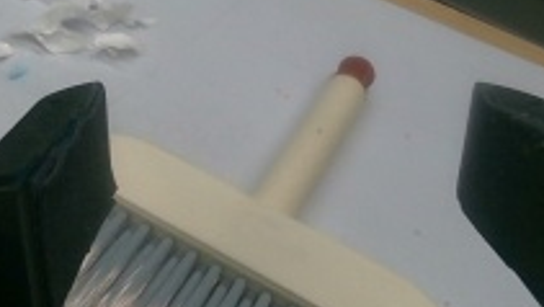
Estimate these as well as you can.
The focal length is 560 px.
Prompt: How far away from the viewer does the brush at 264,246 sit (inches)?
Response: It's about 8.4 inches away.

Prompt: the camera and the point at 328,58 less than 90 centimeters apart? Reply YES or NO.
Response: YES.

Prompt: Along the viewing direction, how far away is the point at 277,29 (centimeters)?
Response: Approximately 36.6 centimeters.

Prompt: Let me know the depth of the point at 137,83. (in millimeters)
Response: Roughly 283 millimeters.

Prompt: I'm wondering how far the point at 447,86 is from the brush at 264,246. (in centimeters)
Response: The distance is about 21.3 centimeters.

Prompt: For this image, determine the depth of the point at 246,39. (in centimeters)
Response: 34.4 centimeters.

